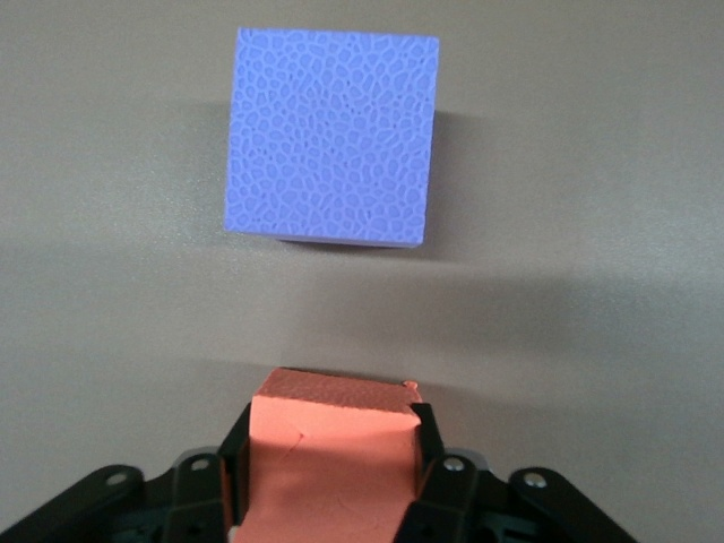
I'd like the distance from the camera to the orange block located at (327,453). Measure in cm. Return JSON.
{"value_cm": 13.4}
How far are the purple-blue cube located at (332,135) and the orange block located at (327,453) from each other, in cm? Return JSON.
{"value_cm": 9.5}
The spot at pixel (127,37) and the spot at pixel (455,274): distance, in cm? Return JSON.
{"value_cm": 17.2}
